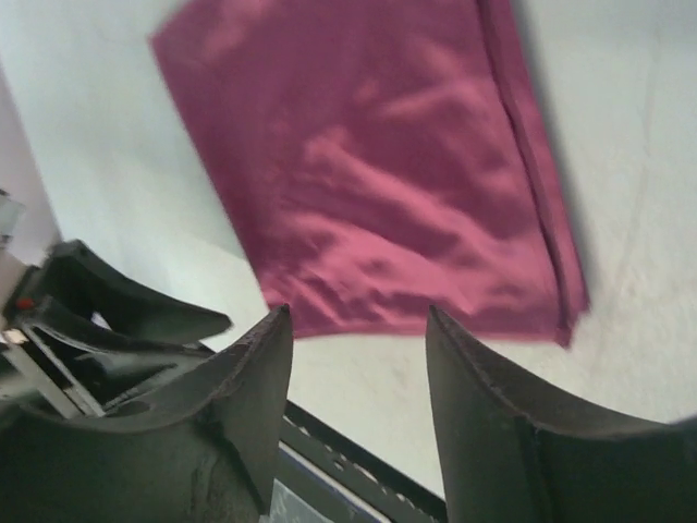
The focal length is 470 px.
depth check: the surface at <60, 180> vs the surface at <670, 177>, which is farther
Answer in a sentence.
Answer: I think the surface at <60, 180>.
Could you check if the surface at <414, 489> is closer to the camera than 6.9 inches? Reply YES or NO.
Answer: NO
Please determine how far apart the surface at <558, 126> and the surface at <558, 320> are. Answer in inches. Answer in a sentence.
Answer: It comes to 3.7 inches.
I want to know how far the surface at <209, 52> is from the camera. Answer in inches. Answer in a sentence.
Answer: The surface at <209, 52> sits about 12.5 inches away.
